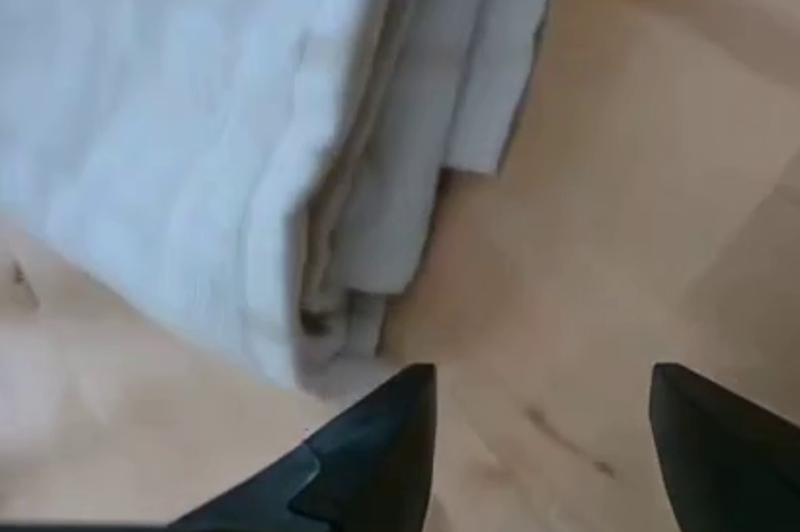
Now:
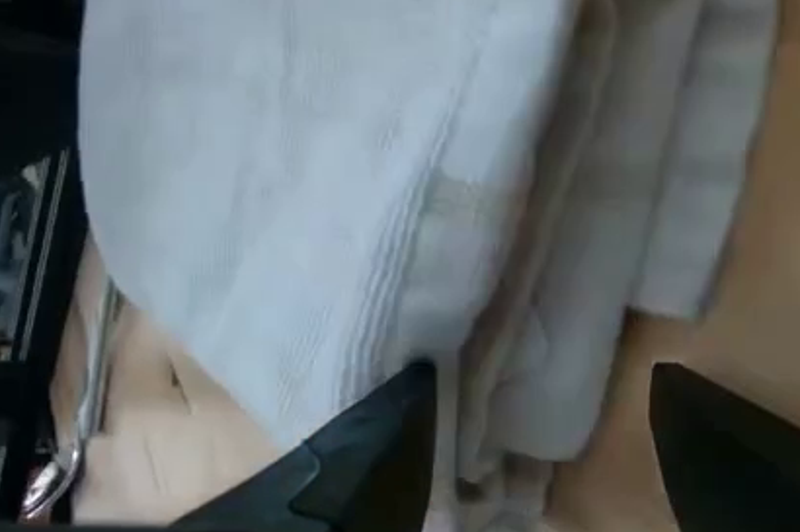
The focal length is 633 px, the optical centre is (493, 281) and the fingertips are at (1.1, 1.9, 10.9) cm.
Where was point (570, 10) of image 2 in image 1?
out of view
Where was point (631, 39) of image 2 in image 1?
out of view
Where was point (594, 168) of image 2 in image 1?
[416, 45]
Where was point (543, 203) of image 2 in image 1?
[380, 68]
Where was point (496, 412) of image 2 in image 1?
[337, 251]
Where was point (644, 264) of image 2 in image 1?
[456, 125]
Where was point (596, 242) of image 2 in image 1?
[417, 105]
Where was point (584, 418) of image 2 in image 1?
[410, 259]
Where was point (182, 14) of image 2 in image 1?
out of view
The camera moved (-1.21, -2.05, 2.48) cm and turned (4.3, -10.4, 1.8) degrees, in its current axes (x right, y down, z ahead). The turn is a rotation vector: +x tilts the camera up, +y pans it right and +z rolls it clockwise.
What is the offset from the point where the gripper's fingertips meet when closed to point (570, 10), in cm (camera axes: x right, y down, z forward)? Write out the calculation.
Match in image 1: out of view, so can't triangulate
Depth by eye ≈ 9.5 cm
Right of the camera = (x - centre x) × depth / focal length = (570 - 493) × 9.5 / 633 = 1.2 cm
Down from the camera = (y - centre y) × depth / focal length = (10 - 281) × 9.5 / 633 = -4.1 cm
Offset = (right, down, depth) - fingertips = (1.2, -4.1, 9.5) - (1.1, 1.9, 10.9) = (0.1, -6.0, -1.4) cm
Between the fingers? no
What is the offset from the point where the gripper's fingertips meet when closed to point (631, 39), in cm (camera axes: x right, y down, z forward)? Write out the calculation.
Match in image 1: out of view, so can't triangulate
Depth by eye ≈ 10.8 cm
Right of the camera = (x - centre x) × depth / focal length = (631 - 493) × 10.8 / 633 = 2.4 cm
Down from the camera = (y - centre y) × depth / focal length = (39 - 281) × 10.8 / 633 = -4.1 cm
Offset = (right, down, depth) - fingertips = (2.4, -4.1, 10.8) - (1.1, 1.9, 10.9) = (1.3, -6.0, -0.1) cm
Between the fingers? no
